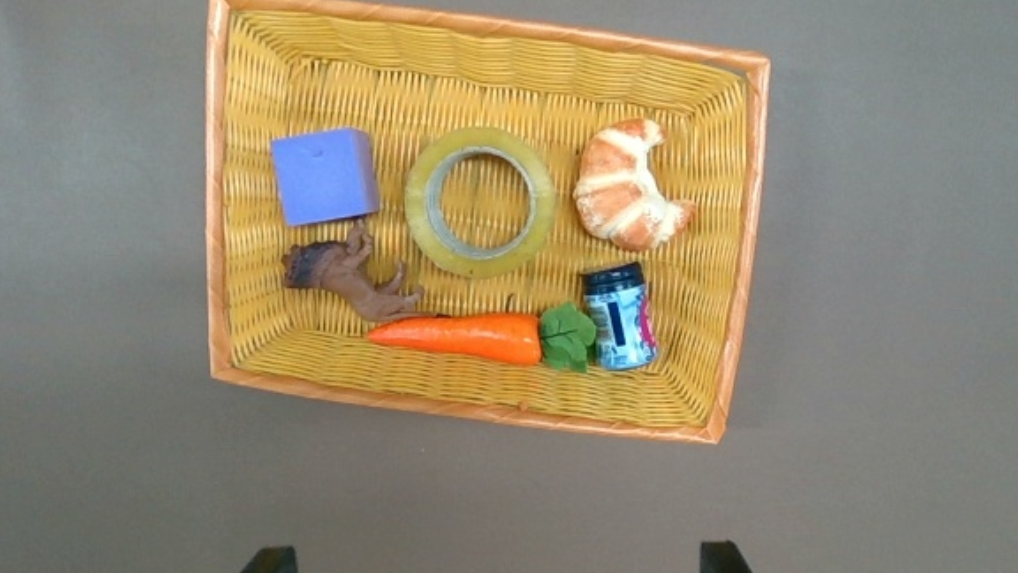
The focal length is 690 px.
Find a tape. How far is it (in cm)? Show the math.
Position in the image: (474, 262)
Endpoints: (417, 243), (542, 160)
Apparent size = sqrt((542 - 417)^2 + (243 - 160)^2) = 150 px
Physical size ≈ 11.2 cm
Distance = focal length * physical size / apparent size = 690 * 11.2 / 150 = 51.5 cm
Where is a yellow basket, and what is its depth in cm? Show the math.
Position in the image: (407, 76)
Endpoints: (207, 185), (751, 251)
Apparent size = sqrt((751 - 207)^2 + (251 - 185)^2) = 548 px
Physical size ≈ 38.6 cm
Distance = focal length * physical size / apparent size = 690 * 38.6 / 548 = 48.6 cm
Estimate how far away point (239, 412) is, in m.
0.577
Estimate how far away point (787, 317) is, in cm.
55.5
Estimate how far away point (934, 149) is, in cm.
53.2
